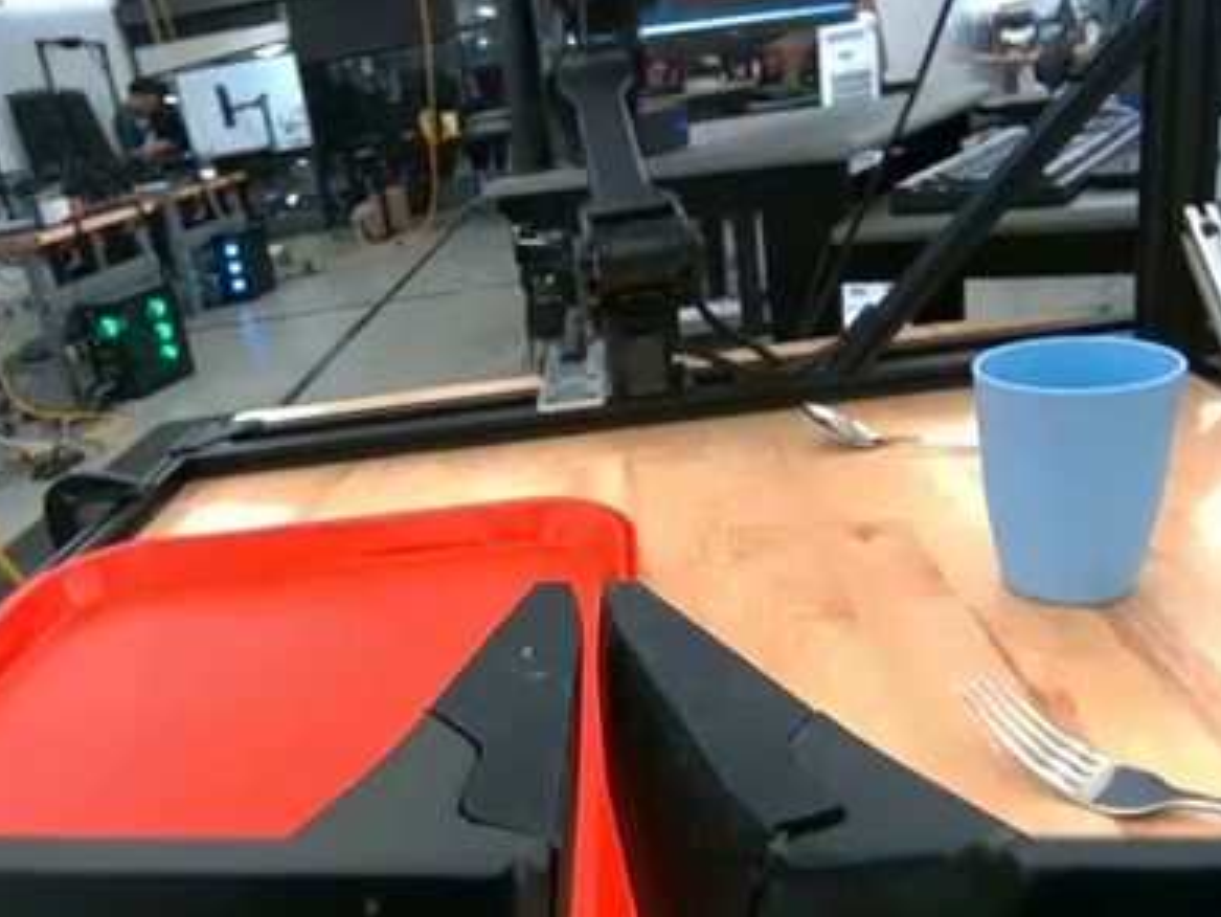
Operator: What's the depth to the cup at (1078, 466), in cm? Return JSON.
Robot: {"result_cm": 40.3}
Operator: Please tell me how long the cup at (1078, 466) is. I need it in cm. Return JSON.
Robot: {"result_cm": 11.7}
